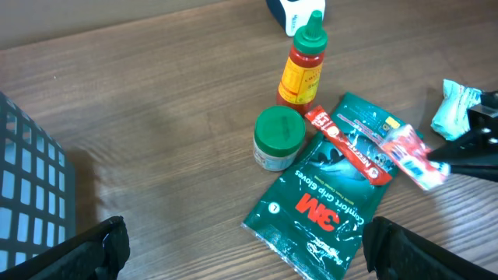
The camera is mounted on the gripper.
Input: is the green lid located at 278,128 over 20 cm wide
Write 1 for yes and 0 for no.
Output: 0
Input: Find the distance between the green lid located at 278,128 and the green pouch located at 312,213. (in centimetres)
Output: I get 12.6 cm.
Input: depth of the green pouch
(in centimetres)
Output: That's 34.4 cm.
